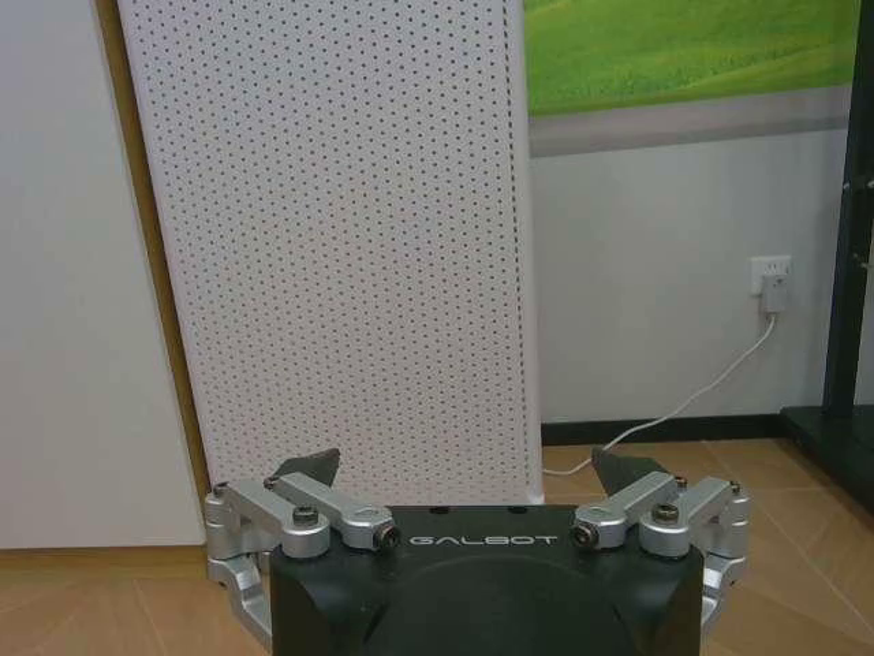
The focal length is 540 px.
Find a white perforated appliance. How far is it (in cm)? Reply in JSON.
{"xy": [343, 246], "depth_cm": 76.8}
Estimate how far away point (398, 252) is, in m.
0.762
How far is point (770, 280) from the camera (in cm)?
116.2
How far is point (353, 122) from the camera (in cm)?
72.4
